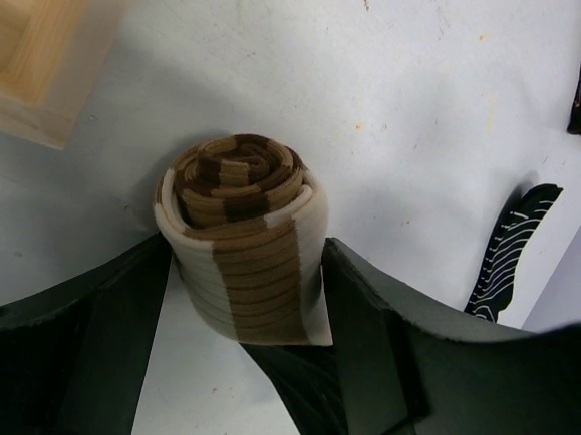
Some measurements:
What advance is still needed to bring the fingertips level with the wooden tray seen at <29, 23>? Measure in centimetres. ~1.2 centimetres
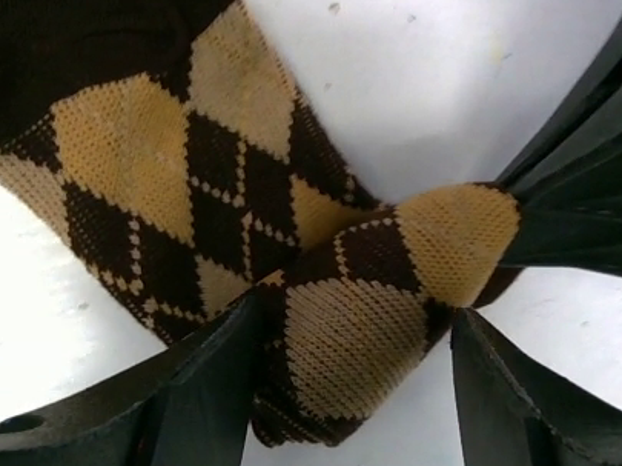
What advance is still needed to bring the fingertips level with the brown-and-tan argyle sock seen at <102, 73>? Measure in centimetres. ~4.9 centimetres
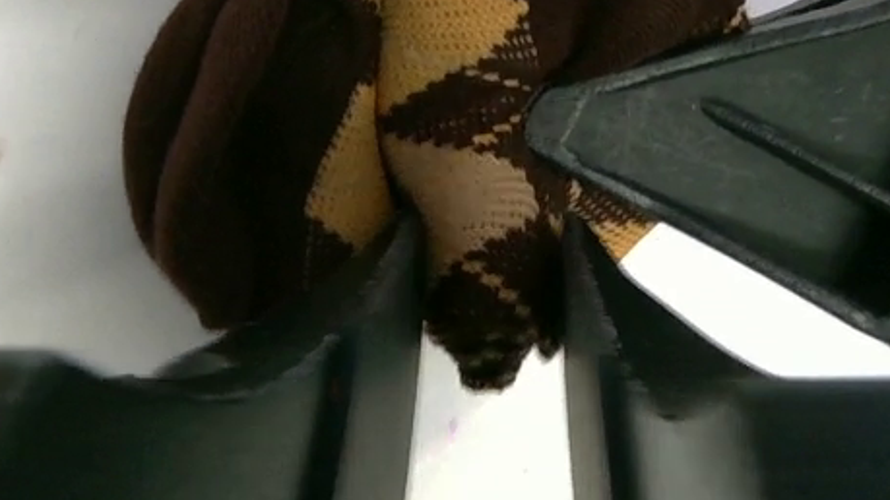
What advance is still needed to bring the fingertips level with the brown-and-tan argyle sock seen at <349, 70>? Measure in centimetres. ~0.9 centimetres
